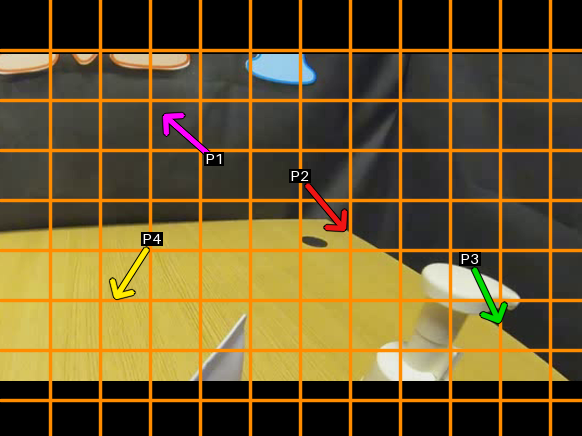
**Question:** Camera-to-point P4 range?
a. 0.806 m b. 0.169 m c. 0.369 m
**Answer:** c.

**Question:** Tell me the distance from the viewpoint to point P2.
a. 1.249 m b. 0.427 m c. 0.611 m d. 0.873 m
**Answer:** d.

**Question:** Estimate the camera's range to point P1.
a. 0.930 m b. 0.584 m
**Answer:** b.

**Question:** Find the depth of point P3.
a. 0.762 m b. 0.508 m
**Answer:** a.

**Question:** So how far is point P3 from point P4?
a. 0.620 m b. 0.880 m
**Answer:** b.

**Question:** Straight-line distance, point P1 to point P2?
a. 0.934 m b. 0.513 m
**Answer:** b.

